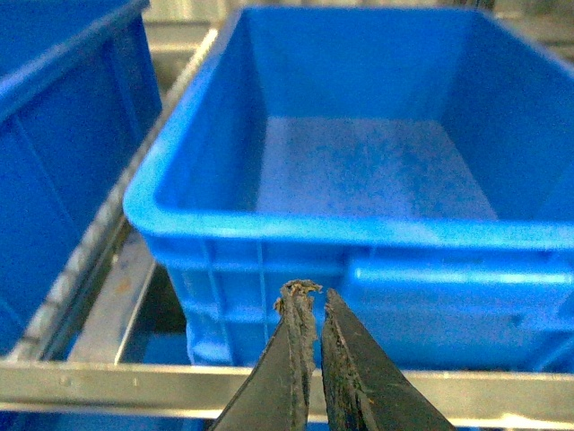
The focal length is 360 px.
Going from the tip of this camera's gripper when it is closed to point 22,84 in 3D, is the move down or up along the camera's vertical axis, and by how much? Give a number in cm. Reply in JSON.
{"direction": "up", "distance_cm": 13.0}

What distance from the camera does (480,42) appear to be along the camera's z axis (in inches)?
18.60

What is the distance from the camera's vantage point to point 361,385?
6.6 cm

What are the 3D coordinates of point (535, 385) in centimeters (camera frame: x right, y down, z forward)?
(17.0, 11.4, 24.2)

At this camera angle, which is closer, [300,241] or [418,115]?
[300,241]

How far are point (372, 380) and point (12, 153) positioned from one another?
33.5 cm

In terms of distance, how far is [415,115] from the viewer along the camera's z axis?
0.589 meters

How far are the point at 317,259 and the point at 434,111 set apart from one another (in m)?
0.505

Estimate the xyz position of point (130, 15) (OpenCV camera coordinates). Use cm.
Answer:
(-21.2, -27.6, 48.0)

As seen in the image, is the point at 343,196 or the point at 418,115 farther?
the point at 418,115

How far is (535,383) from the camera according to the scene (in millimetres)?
241

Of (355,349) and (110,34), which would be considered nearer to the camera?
(355,349)

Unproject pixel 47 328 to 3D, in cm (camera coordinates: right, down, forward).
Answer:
(-21.8, 9.9, 32.3)

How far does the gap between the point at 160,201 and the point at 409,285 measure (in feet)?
0.437

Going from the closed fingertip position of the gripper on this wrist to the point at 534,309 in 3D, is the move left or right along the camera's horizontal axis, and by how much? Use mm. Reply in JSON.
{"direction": "right", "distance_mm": 123}

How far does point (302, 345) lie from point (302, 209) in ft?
1.175

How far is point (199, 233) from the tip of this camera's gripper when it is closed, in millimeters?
80

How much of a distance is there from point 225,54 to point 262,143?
0.616 feet

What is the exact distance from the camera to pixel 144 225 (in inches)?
6.45

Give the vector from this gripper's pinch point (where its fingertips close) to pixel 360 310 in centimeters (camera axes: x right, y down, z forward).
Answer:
(3.2, 2.6, 9.0)

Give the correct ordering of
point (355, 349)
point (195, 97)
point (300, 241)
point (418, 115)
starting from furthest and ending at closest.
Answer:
1. point (418, 115)
2. point (195, 97)
3. point (300, 241)
4. point (355, 349)

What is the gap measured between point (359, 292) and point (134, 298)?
221 millimetres

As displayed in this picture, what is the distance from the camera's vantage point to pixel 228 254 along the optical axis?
0.592ft

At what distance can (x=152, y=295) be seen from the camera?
335 millimetres

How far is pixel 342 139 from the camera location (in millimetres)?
555

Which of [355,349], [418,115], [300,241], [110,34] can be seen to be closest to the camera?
[355,349]

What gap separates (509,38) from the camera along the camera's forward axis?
1.345 feet
